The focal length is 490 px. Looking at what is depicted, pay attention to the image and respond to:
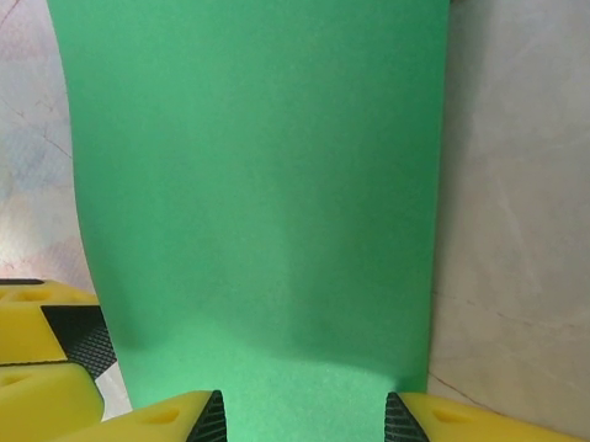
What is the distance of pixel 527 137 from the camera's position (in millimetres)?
59

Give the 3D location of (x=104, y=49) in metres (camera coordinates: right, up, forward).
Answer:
(-0.043, 0.039, 0.110)

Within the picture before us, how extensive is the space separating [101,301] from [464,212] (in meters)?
0.12

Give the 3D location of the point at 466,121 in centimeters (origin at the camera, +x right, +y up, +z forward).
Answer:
(2.2, 1.3, 6.3)

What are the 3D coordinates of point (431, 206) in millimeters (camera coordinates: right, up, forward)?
(20, 2, 70)

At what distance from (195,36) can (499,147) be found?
57mm

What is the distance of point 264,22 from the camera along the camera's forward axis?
7.7 cm

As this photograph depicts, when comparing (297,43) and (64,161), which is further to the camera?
(64,161)

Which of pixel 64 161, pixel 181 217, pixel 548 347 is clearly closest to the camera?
pixel 548 347

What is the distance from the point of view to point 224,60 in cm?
8.6

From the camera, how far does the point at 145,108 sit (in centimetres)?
10.7

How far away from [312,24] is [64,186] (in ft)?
0.39

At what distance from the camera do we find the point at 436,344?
0.261 feet

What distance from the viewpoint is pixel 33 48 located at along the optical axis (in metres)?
0.14

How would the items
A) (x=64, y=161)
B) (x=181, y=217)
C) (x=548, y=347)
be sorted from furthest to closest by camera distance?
1. (x=64, y=161)
2. (x=181, y=217)
3. (x=548, y=347)

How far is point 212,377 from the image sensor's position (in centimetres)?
13.0

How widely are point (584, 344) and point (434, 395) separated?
0.093ft

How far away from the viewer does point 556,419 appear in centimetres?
7.0

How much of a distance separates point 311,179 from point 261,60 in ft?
0.07

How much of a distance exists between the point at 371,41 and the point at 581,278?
42mm

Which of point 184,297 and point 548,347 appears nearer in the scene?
point 548,347

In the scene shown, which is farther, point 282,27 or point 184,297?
point 184,297

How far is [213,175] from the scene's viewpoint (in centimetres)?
9.9
